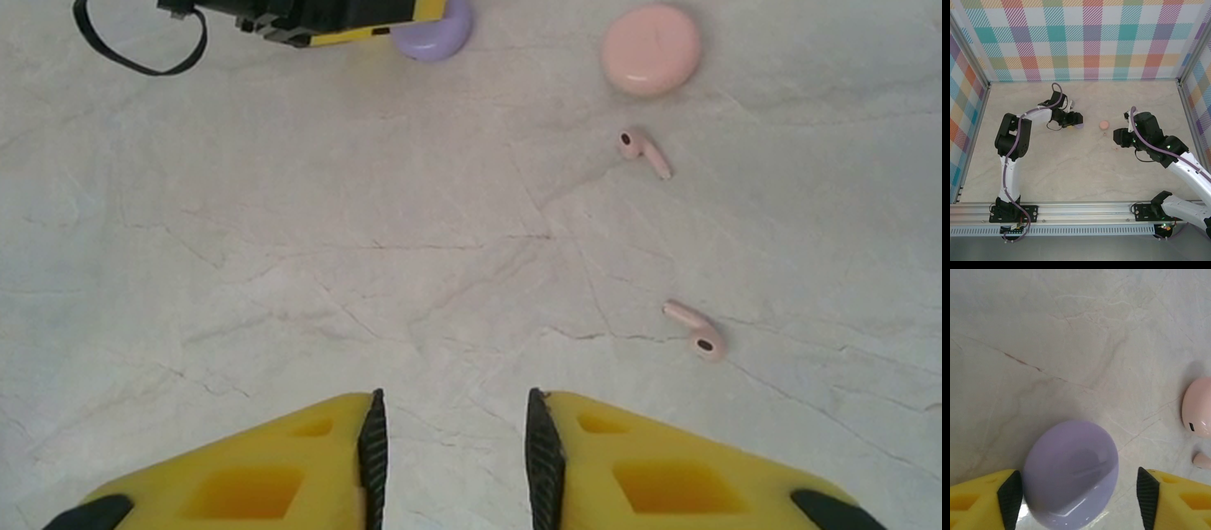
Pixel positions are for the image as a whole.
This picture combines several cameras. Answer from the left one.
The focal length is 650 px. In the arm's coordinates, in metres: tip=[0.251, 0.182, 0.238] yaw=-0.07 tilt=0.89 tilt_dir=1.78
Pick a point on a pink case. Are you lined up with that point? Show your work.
Pink case: at (652, 50)
Spot straight below the gripper: (620, 434)
Gap right in the picture ≈ 0.038 m
Gap up in the picture ≈ 0.180 m
Picture right, in the arm's axes = (cos(yaw), sin(yaw)) = (cos(-0.07), sin(-0.07)) = (0.998, -0.070)
Picture up, in the arm's axes = (-sin(yaw), cos(yaw)) = (0.070, 0.998)
Move = gap right · picture right + gap up · picture up = 0.038 · (0.998, -0.070) + 0.180 · (0.070, 0.998) = (0.051, 0.177) m
Target = tip + move = (0.251, 0.182) + (0.051, 0.177) = (0.302, 0.359) m
Distance to move = √(0.051² + 0.177²) = 0.184 m
Lined up (within 0.02 m)? 0.184 ≥ 0.02, so no
